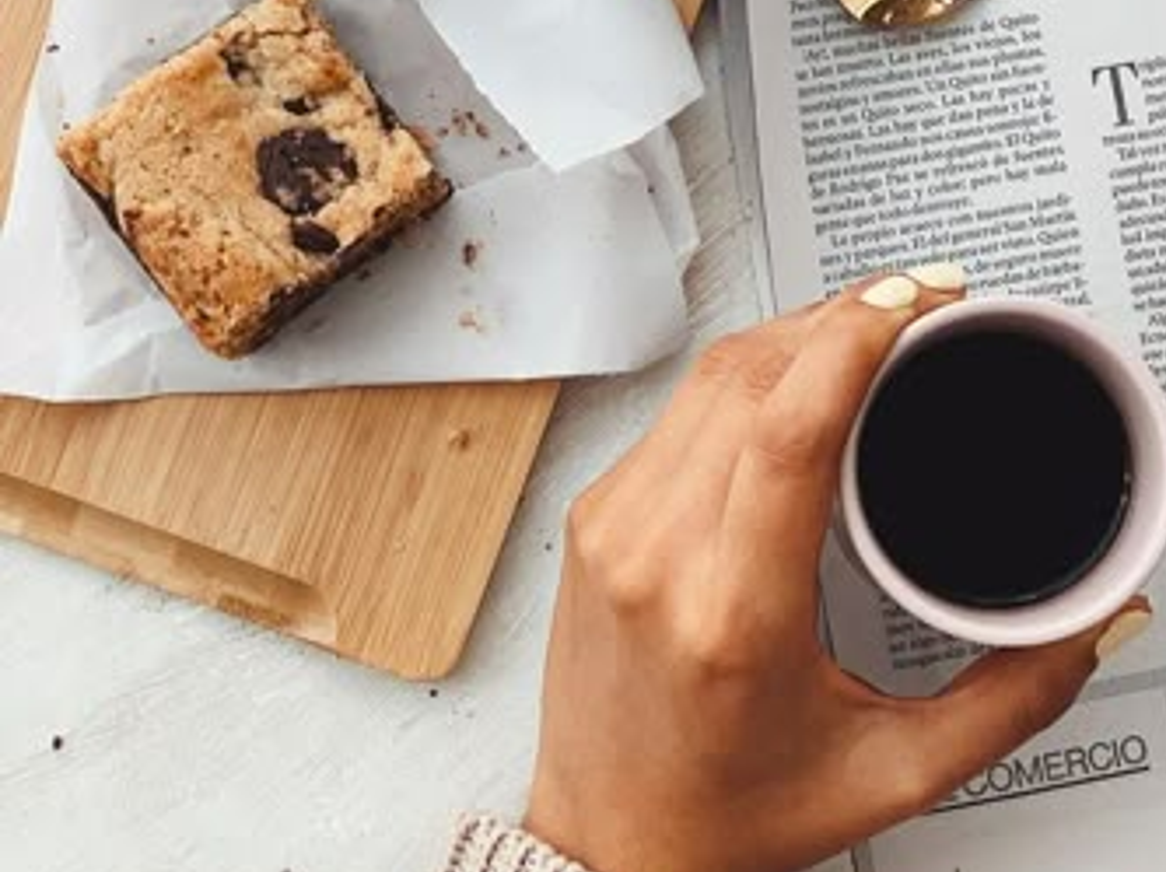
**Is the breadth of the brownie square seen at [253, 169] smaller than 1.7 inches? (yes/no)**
no

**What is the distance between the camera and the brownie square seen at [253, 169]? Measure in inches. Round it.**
The picture puts the brownie square seen at [253, 169] at a depth of 28 inches.

